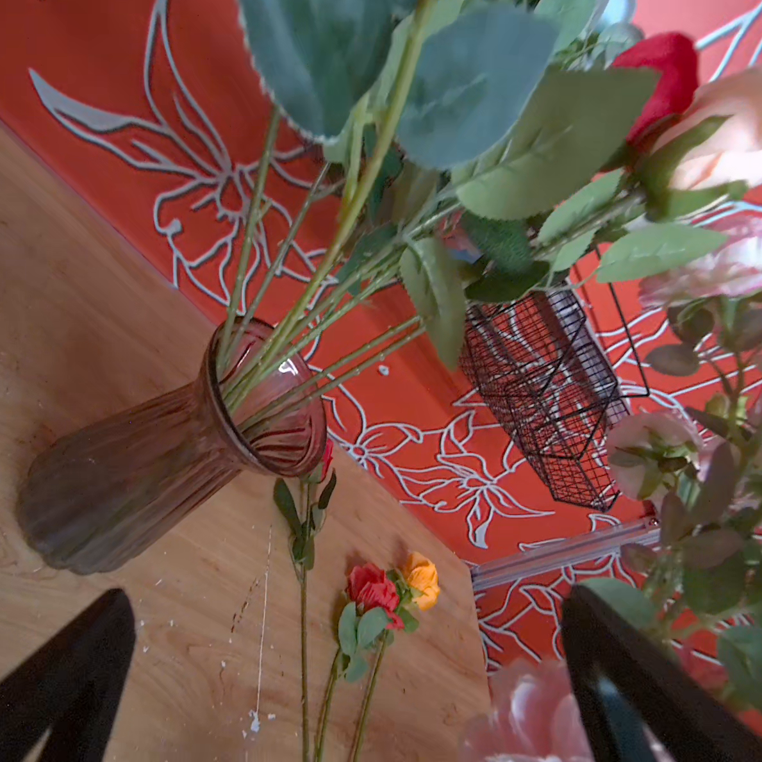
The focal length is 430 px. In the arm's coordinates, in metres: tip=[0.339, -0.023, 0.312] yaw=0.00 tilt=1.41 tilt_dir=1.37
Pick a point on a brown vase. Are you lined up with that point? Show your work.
Brown vase: pixel (145, 459)
Where the gripper would land if it went straight down: left of the image
Offset right in the image ≈ 0.019 m
Offset up in the image ≈ 0.127 m
Image right, in the arm's axes = (cos(yaw), sin(yaw)) = (cos(0.00), sin(0.00)) = (1.000, 0.000)
Image up, in the arm's axes = (-sin(yaw), cos(yaw)) = (0.000, 1.000)
Move = offset right × image right + offset up × image up = 0.019 × (1.000, 0.000) + 0.127 × (0.000, 1.000) = (0.019, 0.127) m
Target = tip + move = (0.339, -0.023) + (0.019, 0.127) = (0.358, 0.104) m
Length of the move = √(0.019² + 0.127²) = 0.128 m
Lined up (within 0.02 m)? 0.128 ≥ 0.02, so no
